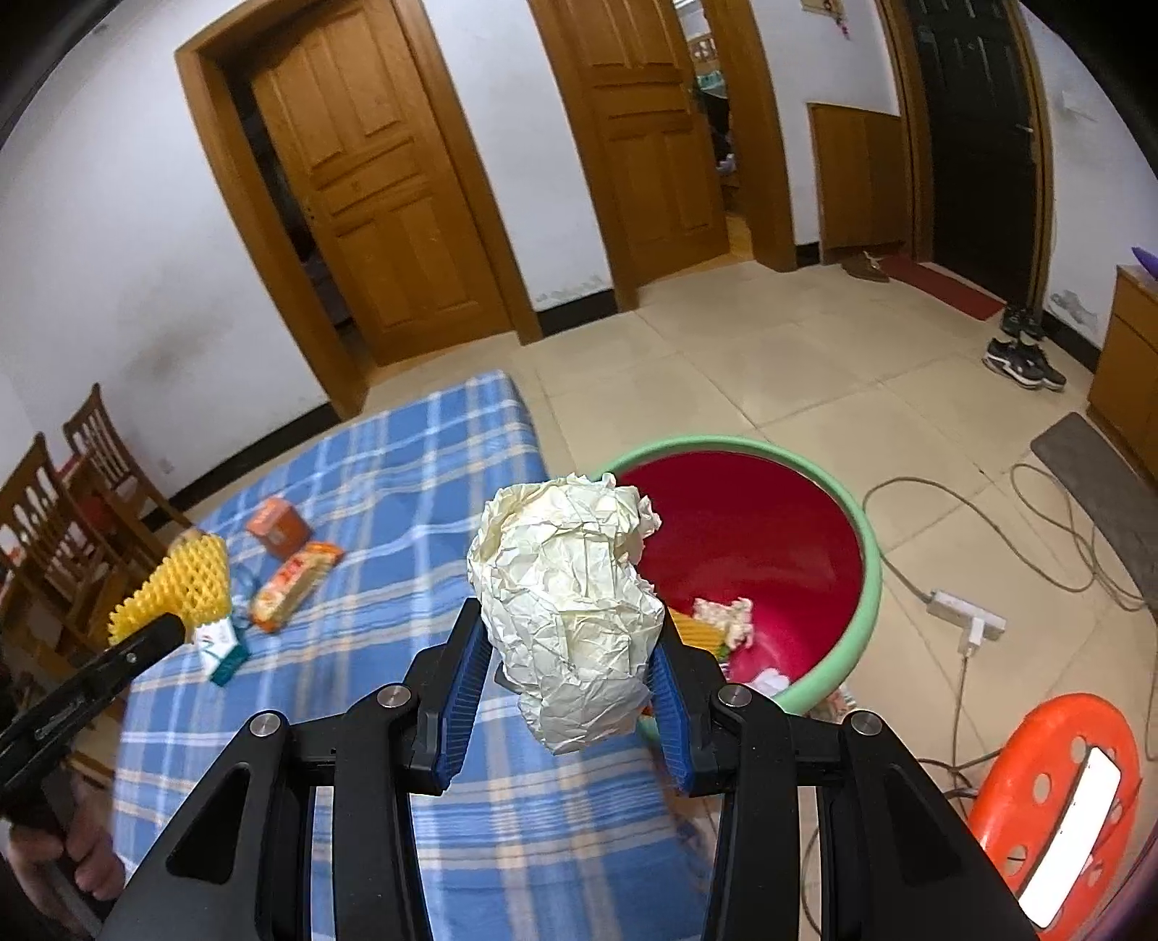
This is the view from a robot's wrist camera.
Q: The paper ball near (572, 609) width, in m?
A: 0.043 m
Q: which one is more distant the red bin near (862, 580) or the paper ball near (572, 609)
A: The red bin
